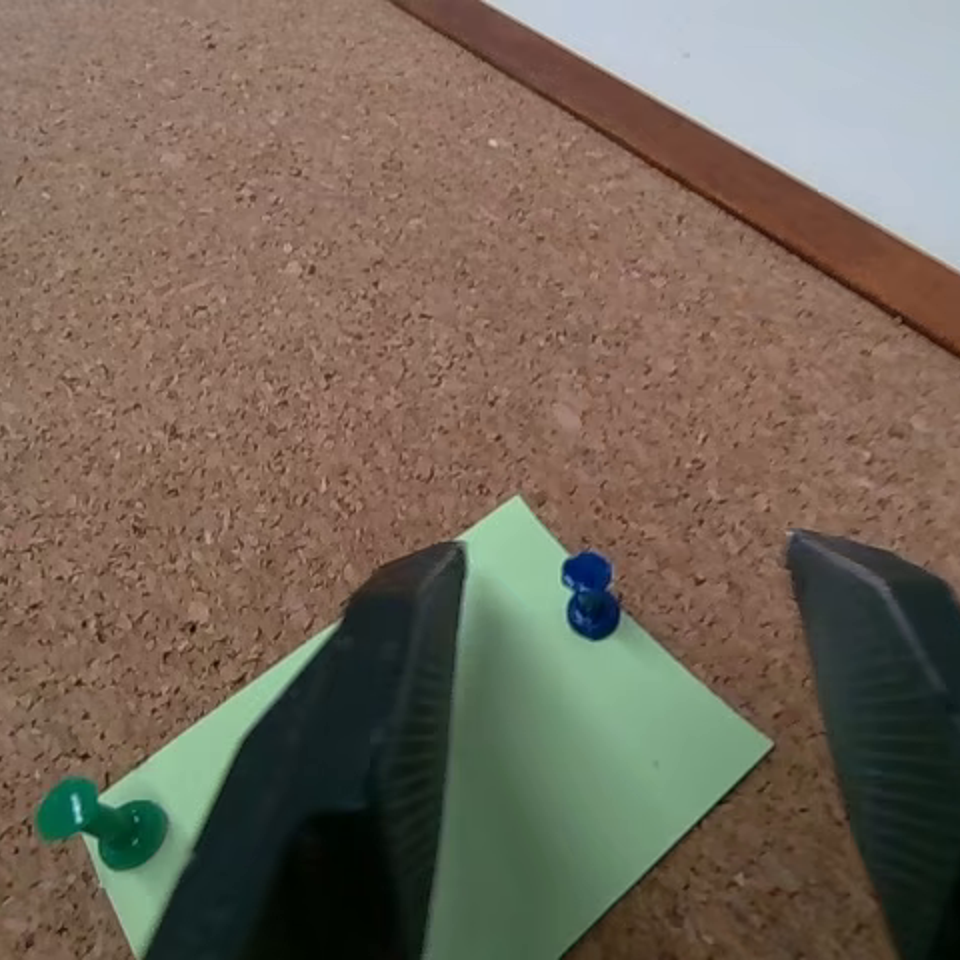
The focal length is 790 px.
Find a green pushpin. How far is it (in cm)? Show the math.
Position in the image: (129, 831)
Edges: (47, 798), (159, 847)
Span in the image = sqrt((159 - 47)^2 + (847 - 798)^2) = 122 px
Actual span: about 1.4 cm
Depth = focal length * actual span / span in the image = 790 * 1.4 / 122 = 9.1 cm
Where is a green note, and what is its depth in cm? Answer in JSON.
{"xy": [591, 749], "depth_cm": 10.0}
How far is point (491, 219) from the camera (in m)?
0.165
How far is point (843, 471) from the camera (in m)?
0.126
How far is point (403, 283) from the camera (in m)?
0.153
